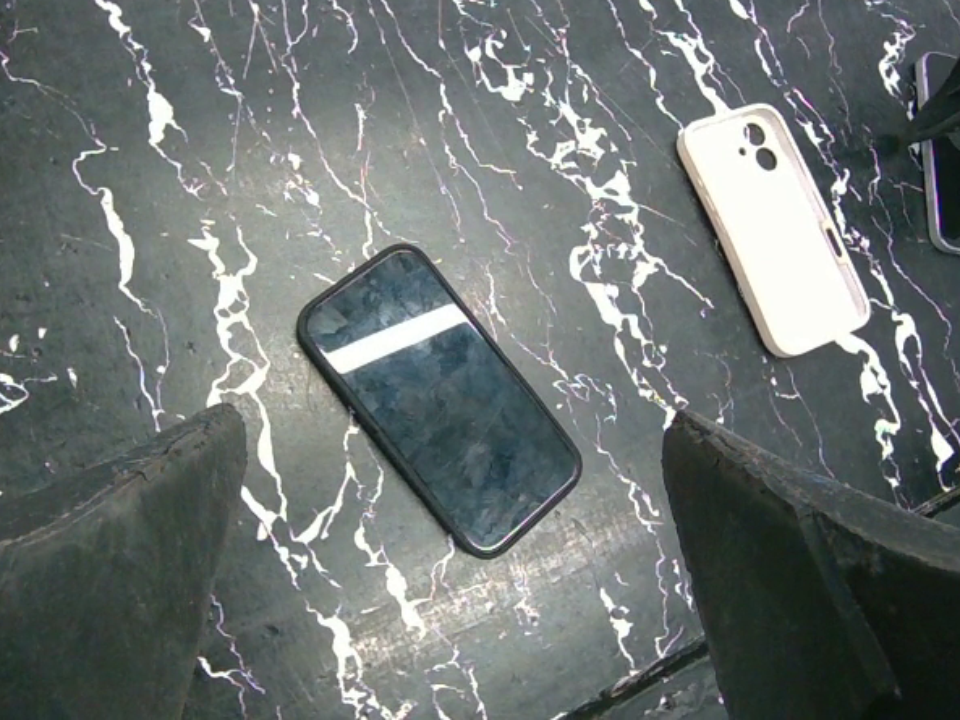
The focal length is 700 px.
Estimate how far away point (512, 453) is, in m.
0.344
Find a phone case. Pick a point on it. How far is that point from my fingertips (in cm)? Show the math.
Where the fingertips would meet: pixel (452, 422), depth ≈ 14.9 cm
Phone case: pixel (478, 550), depth ≈ 33.2 cm
Forward = object depth − fingertip depth = 33.2 − 14.9 = 18.3 cm
Right of the fingertips ≈ 0.9 cm
Down from the fingertips ≈ 8.3 cm
Total distance = √(forward² + right² + down²) = √(18.3² + 0.9² + 8.3²) = 20.1 cm
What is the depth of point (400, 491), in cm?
33.7
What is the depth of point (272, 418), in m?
0.329
